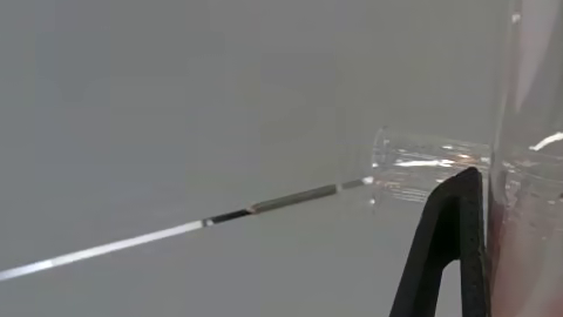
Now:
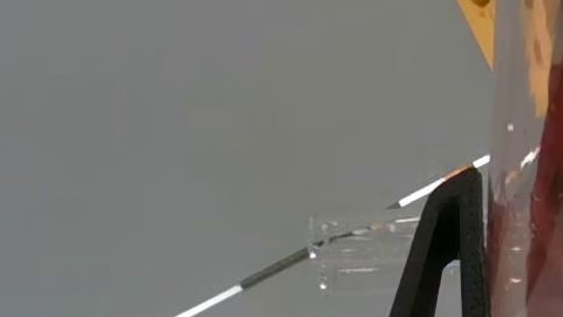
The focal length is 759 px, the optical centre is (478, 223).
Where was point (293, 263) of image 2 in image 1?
[316, 197]
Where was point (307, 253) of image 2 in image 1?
[335, 188]
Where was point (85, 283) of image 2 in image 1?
[99, 170]
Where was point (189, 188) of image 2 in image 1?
[225, 100]
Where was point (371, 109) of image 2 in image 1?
[419, 65]
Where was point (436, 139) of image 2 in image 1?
[475, 108]
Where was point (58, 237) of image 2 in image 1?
[82, 118]
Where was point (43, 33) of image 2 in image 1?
out of view
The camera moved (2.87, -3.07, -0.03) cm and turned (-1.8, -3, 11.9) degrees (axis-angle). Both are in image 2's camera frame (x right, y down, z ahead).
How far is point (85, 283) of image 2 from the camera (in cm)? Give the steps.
Match in image 1: (99, 170)
Lens distortion: small
With the camera's turn undone = (99, 170) rotated by (1.8, 3, -11.9) degrees = (142, 221)
Parallax in y = 221 - 283 = -62 px
Pixels from centre = 221 - 223 = -2 px
Depth = (focal length · move down - pixels from centre · move ahead) / parallax = (759 · (-3.07) - (-2) · (-0.03)) / (-62) = (-2330.13 - 0.06) / (-62) = -2330.19 / (-62) = 37.6 cm
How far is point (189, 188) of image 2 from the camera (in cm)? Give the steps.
Match in image 1: (225, 100)
Lens distortion: small
With the camera's turn undone = (225, 100) rotated by (1.8, 3, -11.9) degrees = (245, 128)
Parallax in y = 128 - 188 = -60 px
Pixels from centre = 128 - 223 = -95 px
Depth = (focal length · move down - pixels from centre · move ahead) / parallax = (759 · (-3.07) - (-95) · (-0.03)) / (-60) = (-2330.13 - 2.85) / (-60) = -2332.98 / (-60) = 38.9 cm
